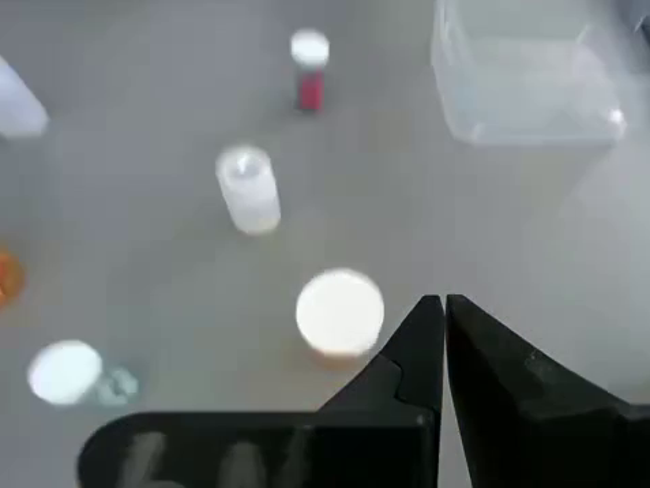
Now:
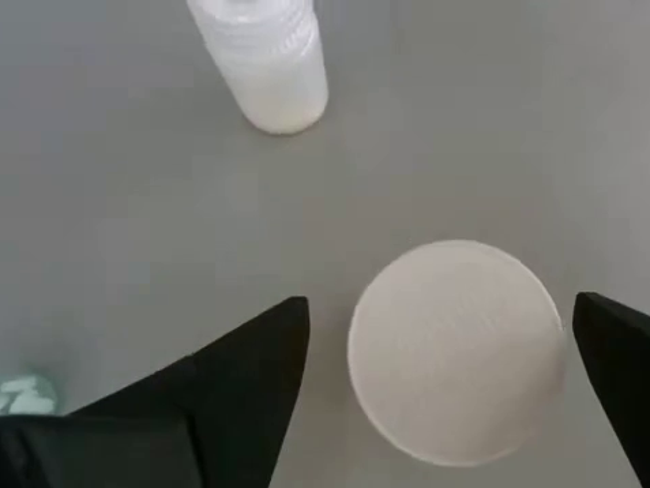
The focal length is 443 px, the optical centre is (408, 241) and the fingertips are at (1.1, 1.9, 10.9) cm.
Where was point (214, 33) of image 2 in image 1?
[228, 191]
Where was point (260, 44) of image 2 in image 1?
[249, 196]
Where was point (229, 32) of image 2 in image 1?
[235, 191]
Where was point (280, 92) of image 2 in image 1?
[256, 216]
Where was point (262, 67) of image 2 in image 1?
[248, 206]
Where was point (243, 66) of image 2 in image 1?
[239, 205]
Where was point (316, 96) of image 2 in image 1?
[275, 216]
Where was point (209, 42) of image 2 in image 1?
[224, 194]
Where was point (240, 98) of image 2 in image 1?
[236, 220]
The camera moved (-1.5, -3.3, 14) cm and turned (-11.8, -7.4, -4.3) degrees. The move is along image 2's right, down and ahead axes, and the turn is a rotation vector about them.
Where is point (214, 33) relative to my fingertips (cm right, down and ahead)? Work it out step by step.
Same point in image 1: (228, 191)
Lens distortion: small
With the camera's turn undone = (228, 191) rotated by (11.8, 7.4, 4.3) degrees = (293, 88)
Shift in x = 293 − 214 = 79 px
Pixels from centre = 293 − 408 = -115 px
Depth = (focal length × move right − pixels from centre × move ahead) / shift = (443 × (-1.5) − (-115) × 14) / 79 = (-664.5 − (-1610)) / 79 = 945.5 / 79 = 12.0 cm
Right of the camera = (x − centre x) × depth / focal length = (214 − 408) × 12.0 / 443 = -5.3 cm
Down from the camera = (y − centre y) × depth / focal length = (33 − 241) × 12.0 / 443 = -5.6 cm
From the fingertips = (right, down, depth) − fingertips = (-5.3, -5.6, 12.0) − (1.1, 1.9, 10.9) = (-6.4, -7.5, 1.1) cm
Between the fingers? no
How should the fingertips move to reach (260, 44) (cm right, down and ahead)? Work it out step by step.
Same point in image 1: (249, 196)
Lens distortion: small
With the camera's turn undone = (249, 196) rotated by (11.8, 7.4, 4.3) degrees = (313, 94)
Shift in x = 313 − 260 = 53 px
Pixels from centre = 313 − 408 = -95 px
Depth = (focal length × move right − pixels from centre × move ahead) / shift = (443 × (-1.5) − (-95) × 14) / 53 = (-664.5 − (-1330)) / 53 = 665.5 / 53 = 12.6 cm
Right of the camera = (x − centre x) × depth / focal length = (260 − 408) × 12.6 / 443 = -4.2 cm
Down from the camera = (y − centre y) × depth / focal length = (44 − 241) × 12.6 / 443 = -5.6 cm
From the fingertips = (right, down, depth) − fingertips = (-4.2, -5.6, 12.6) − (1.1, 1.9, 10.9) = (-5.3, -7.5, 1.7) cm
Between the fingers? no
